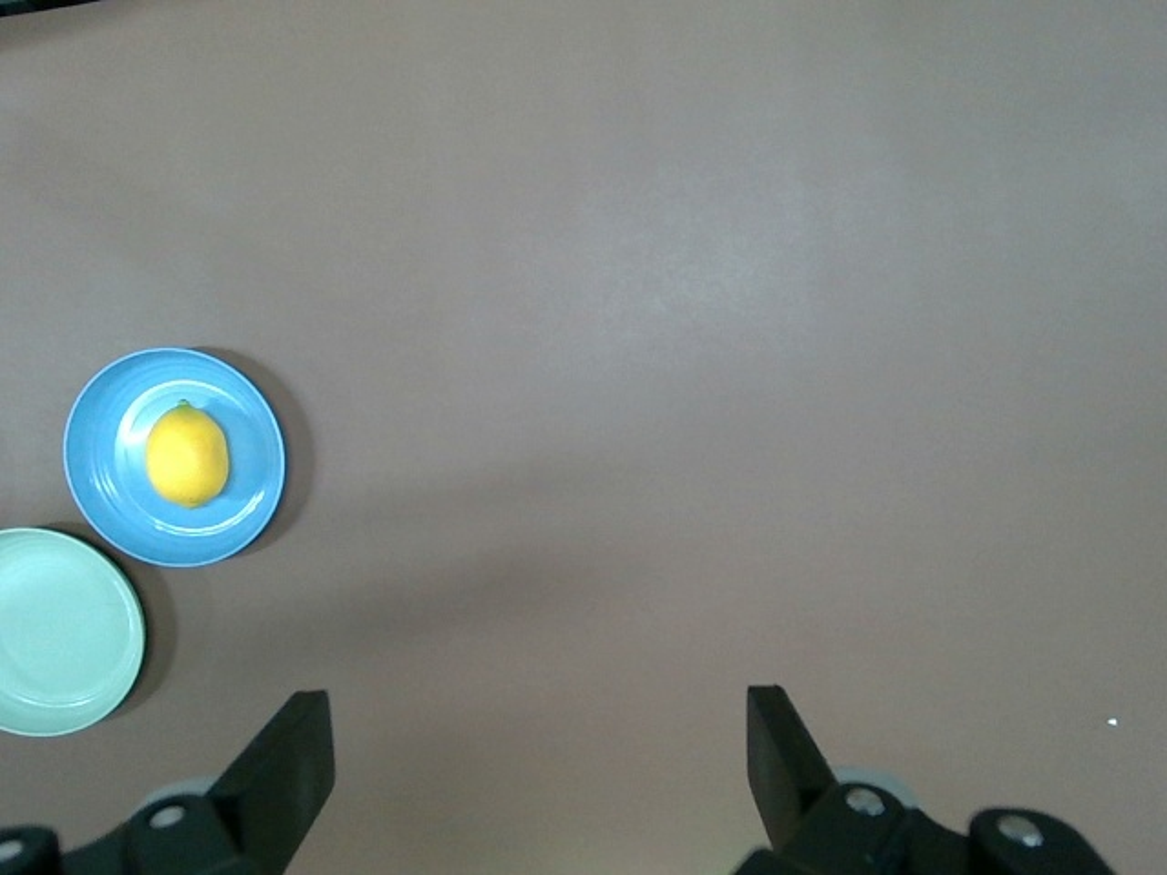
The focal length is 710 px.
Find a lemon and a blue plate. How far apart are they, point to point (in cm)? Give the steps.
Lemon: at (188, 463), depth: about 58.8 cm
Blue plate: at (115, 411), depth: about 63.4 cm
Difference in the image plane: about 10.4 cm
Depth difference = 63.4 - 58.8 = 4.6 cm
Total distance = sqrt(difference in the image plane^2 + depth difference^2) = sqrt(10.4^2 + 4.6^2) = 11.4 cm
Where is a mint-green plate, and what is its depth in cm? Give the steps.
Location: (70, 611)
Opposite edges: (72, 538), (72, 730)
Apparent size = 730 - 538 = 192 px
Actual size: about 18.3 cm
Depth = focal length * actual size / apparent size = 710 * 18.3 / 192 = 67.7 cm
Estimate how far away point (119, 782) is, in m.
0.685
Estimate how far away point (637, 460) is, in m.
0.643
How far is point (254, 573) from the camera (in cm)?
66.0
